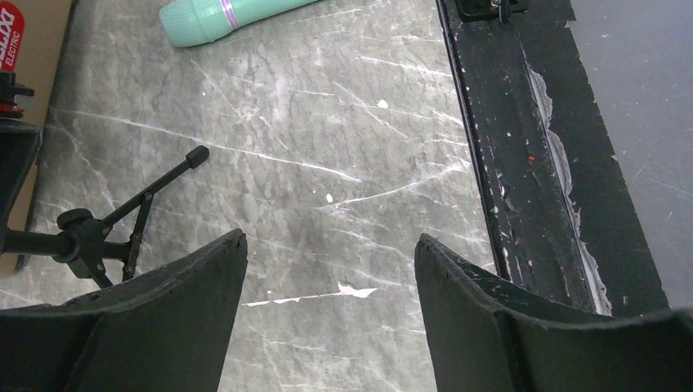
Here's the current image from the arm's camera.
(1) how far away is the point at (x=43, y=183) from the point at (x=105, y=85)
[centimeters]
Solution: 11.6 centimeters
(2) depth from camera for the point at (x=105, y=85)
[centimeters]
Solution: 36.9 centimeters
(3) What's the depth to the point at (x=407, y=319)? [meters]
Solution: 0.290 meters
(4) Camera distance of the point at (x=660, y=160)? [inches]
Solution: 12.1 inches
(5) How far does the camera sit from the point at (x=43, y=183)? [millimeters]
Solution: 343 millimeters
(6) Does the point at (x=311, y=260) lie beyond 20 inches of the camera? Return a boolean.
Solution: false
